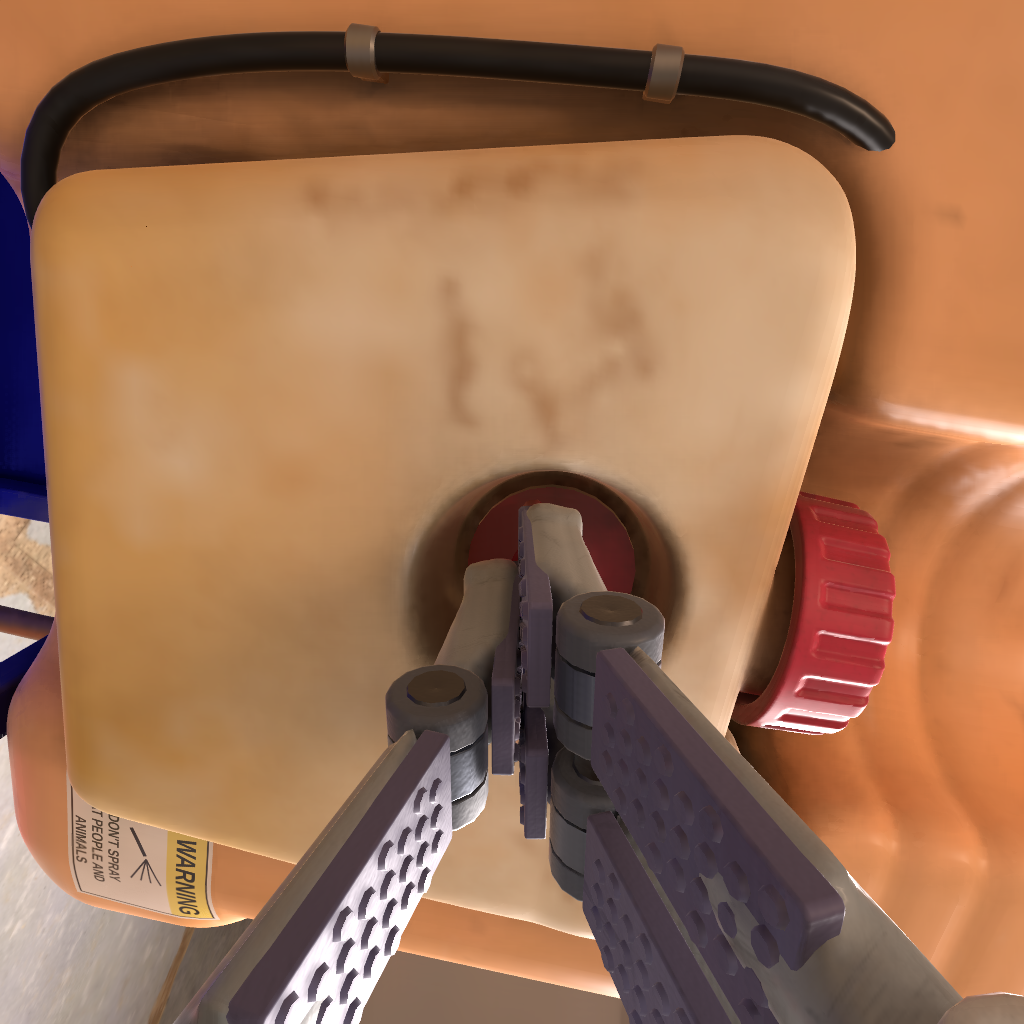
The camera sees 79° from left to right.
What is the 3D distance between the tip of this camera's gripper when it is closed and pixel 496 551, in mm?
30

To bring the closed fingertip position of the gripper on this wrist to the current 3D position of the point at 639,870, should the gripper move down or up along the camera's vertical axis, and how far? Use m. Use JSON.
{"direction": "down", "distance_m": 0.021}

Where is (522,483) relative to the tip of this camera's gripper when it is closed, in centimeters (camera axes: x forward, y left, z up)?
(2.8, -0.1, 3.1)

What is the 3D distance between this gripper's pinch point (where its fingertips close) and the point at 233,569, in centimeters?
6.2

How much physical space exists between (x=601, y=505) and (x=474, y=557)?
0.034m

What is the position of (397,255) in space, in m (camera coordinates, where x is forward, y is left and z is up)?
(0.114, 0.021, 0.047)

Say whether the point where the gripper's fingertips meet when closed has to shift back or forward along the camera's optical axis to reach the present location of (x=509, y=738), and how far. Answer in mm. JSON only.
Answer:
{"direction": "back", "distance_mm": 30}

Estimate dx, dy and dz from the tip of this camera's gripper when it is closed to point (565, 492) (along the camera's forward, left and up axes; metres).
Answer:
(0.022, -0.011, 0.029)

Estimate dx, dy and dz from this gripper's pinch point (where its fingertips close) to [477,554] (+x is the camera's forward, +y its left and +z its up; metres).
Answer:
(0.028, 0.011, 0.014)

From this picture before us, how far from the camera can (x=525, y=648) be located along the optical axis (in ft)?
0.333

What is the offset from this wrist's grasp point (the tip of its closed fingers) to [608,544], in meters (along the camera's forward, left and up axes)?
(0.023, -0.022, 0.016)

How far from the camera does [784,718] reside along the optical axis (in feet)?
0.514

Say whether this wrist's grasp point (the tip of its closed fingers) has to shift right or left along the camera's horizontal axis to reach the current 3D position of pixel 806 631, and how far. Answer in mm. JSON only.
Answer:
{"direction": "right", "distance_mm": 66}

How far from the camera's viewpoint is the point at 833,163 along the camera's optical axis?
5.24 inches

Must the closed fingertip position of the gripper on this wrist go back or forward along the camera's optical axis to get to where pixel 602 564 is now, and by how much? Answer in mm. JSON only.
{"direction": "forward", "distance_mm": 24}

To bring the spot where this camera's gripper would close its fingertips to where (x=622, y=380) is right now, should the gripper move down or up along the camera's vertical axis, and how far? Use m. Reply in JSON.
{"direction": "up", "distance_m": 0.050}

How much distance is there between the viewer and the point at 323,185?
0.111 meters

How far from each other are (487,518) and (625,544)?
0.113ft

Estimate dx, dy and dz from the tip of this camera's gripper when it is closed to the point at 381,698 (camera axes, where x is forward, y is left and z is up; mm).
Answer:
(14, 32, -18)
